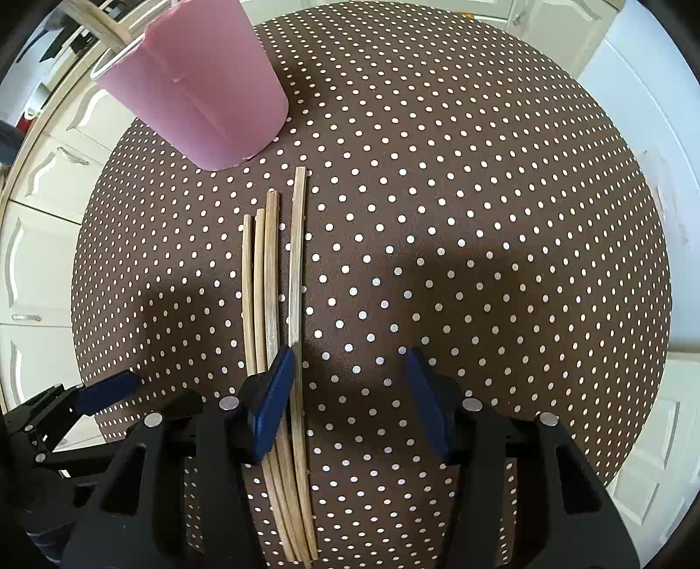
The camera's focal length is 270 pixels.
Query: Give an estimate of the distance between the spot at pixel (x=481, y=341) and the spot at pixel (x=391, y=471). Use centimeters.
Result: 8.2
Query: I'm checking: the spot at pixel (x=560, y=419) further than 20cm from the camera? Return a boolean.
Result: false
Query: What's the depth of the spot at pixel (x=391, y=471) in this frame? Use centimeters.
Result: 11.6
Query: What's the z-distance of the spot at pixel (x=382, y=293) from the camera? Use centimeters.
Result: 12.7
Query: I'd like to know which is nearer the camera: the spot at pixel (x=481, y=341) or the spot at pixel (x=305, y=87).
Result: spot at pixel (x=481, y=341)
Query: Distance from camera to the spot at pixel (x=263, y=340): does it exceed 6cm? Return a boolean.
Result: true
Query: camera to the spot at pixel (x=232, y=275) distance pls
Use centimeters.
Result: 13.8
